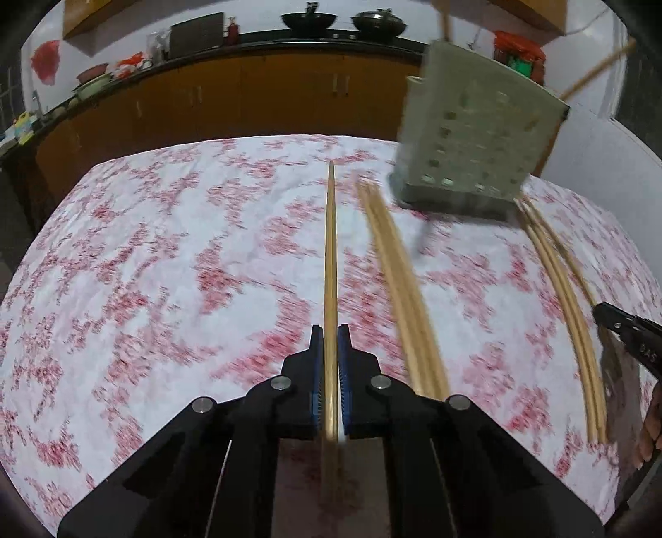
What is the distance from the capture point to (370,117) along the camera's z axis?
1.17 metres

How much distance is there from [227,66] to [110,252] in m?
1.27

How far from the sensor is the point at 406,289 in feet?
0.49

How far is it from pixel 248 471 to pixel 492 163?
0.24 meters

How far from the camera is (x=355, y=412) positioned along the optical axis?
6.4 centimetres

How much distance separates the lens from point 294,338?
0.13 meters

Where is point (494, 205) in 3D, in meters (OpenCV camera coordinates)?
(0.160, -0.062, 0.207)

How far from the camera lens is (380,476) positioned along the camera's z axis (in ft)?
0.28

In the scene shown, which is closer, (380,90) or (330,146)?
(330,146)

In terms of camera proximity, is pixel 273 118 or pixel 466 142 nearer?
pixel 466 142

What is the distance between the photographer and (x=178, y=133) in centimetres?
113.2

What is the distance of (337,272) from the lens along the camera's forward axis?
0.525ft

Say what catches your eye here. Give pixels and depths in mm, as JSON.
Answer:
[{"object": "flowery tabletop", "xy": [173, 257], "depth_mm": 159}]

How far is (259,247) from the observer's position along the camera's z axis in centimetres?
17.0

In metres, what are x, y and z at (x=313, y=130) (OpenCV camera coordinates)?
(-0.091, -0.742, 1.225)

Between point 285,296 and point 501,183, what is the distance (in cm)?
20.9

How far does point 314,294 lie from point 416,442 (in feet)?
0.35

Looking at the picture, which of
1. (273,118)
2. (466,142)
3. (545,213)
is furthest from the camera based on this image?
(273,118)
